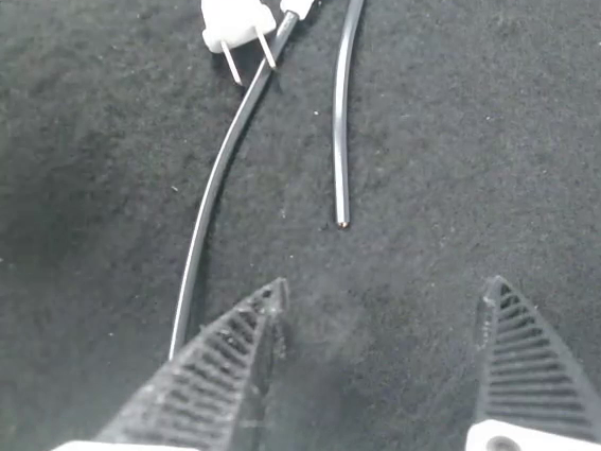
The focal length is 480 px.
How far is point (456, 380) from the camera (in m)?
0.157
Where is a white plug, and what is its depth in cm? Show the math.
Pixel: (236, 18)
Opposite edges: (202, 34), (265, 34)
Span in the image = 265 - 202 = 63 px
Real span ≈ 2.0 cm
Distance from the camera = focal length * real span / span in the image = 480 * 2.0 / 63 = 15.2 cm
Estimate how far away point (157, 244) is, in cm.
15.6
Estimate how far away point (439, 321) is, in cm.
16.0
